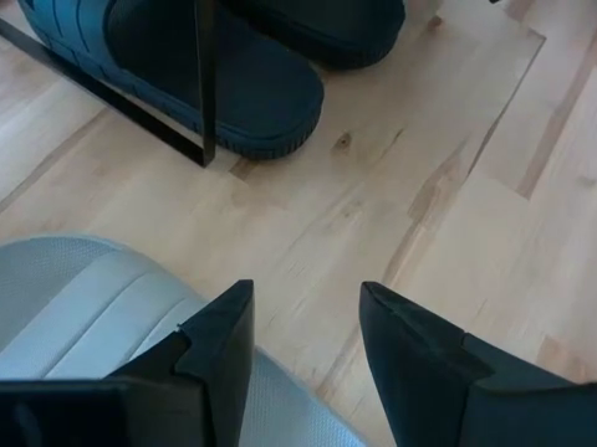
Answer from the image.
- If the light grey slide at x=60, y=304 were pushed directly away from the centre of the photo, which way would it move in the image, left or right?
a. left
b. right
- a
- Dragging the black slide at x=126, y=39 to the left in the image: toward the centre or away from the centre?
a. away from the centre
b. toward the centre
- a
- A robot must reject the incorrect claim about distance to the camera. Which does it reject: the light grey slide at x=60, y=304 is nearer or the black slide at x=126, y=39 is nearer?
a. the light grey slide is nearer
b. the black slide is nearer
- b
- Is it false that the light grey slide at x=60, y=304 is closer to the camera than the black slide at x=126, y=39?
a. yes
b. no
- b
